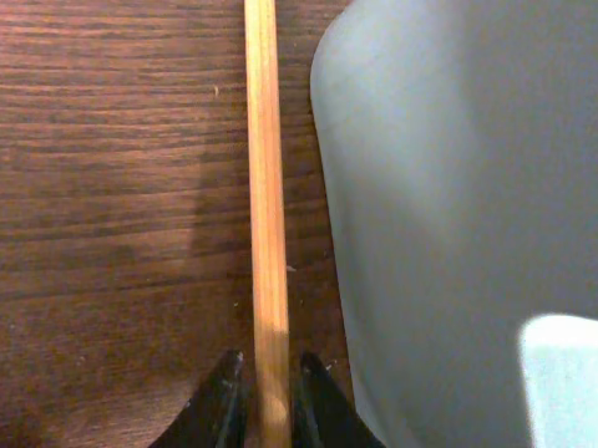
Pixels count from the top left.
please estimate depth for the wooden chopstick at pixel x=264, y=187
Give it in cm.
9.6 cm
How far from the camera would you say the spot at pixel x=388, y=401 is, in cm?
9.9 cm
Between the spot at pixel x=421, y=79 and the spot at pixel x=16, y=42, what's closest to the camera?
The spot at pixel x=421, y=79
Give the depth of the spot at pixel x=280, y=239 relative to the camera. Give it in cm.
9.6 cm
